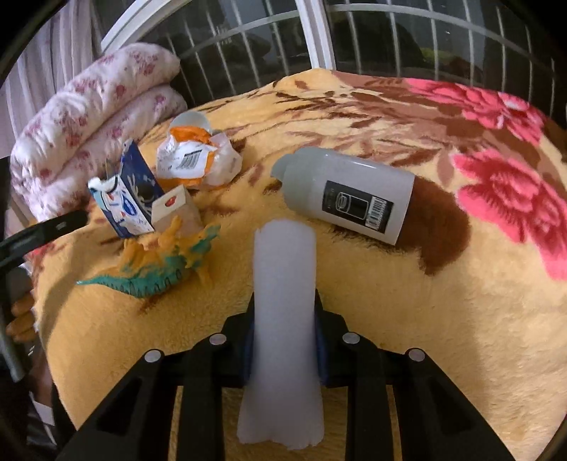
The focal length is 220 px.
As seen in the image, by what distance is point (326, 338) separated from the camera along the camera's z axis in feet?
0.257

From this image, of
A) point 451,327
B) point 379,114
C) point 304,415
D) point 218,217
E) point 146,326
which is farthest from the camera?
point 379,114

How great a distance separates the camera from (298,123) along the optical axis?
253mm

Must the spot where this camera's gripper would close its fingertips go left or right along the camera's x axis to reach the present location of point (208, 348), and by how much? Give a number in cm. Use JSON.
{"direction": "left", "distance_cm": 2.9}

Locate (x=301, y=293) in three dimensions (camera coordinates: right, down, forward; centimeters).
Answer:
(0.7, 2.1, 9.4)

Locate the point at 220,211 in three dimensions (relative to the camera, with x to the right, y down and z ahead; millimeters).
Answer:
(-57, -31, 185)

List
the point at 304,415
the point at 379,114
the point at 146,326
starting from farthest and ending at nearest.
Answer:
the point at 379,114
the point at 146,326
the point at 304,415

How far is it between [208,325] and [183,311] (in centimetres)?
2.0

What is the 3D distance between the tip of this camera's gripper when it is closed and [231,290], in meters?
0.036

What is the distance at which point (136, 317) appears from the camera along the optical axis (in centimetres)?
11.3

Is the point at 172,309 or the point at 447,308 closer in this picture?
the point at 447,308

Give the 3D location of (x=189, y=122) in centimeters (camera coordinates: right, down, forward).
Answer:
(-12.6, -16.1, 23.1)

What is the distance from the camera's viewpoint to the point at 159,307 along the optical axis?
0.391 feet

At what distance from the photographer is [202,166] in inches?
6.96

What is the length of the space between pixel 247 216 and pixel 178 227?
56mm

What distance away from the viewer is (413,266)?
0.118 meters

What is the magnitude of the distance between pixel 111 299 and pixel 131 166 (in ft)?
0.375

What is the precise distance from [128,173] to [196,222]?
0.080m

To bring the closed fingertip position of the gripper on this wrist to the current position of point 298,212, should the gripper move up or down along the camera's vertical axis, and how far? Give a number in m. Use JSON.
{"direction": "up", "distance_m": 0.059}

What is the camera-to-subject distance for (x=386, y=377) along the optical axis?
62 millimetres

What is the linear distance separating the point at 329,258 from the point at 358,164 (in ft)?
0.198

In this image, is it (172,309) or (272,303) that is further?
(172,309)

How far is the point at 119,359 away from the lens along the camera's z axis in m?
0.090

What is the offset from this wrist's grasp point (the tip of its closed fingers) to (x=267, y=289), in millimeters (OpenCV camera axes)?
(-9, -18, -35)

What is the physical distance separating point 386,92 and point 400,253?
1.149 ft

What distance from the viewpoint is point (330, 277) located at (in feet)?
0.416

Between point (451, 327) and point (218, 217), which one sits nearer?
point (451, 327)
